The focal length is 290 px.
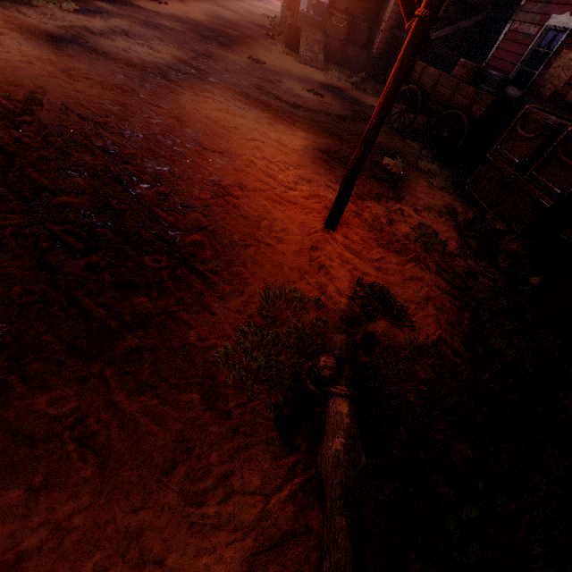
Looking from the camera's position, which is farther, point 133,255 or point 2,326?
point 133,255

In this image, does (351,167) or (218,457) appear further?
(351,167)

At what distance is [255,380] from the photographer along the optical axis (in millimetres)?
2154

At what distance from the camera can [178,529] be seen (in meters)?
1.58

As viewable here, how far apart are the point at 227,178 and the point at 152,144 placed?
128 cm

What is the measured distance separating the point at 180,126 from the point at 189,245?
3.13 meters

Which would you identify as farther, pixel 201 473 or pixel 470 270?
pixel 470 270

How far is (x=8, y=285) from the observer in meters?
2.25

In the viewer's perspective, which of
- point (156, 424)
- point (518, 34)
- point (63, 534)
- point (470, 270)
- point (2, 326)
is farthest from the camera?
point (518, 34)

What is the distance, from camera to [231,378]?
6.98 feet

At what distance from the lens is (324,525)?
42.0 inches

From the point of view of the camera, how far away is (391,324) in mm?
3059

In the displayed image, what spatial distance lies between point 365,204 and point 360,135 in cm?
374

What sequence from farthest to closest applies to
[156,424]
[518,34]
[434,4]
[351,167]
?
[518,34] → [351,167] → [434,4] → [156,424]

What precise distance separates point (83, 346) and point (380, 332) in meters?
2.60

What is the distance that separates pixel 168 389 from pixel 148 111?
5121mm

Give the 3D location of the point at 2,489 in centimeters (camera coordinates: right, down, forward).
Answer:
(-149, 107, 150)

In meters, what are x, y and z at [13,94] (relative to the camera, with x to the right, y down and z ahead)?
(-4.03, -2.84, 4.23)

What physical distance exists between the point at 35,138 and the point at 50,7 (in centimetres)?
761

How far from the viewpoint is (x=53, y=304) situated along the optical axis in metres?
2.24

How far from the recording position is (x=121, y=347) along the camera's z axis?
2146mm

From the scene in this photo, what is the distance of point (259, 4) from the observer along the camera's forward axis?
26844 millimetres

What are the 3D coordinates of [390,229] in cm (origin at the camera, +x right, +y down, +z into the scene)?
(162, -88, 445)
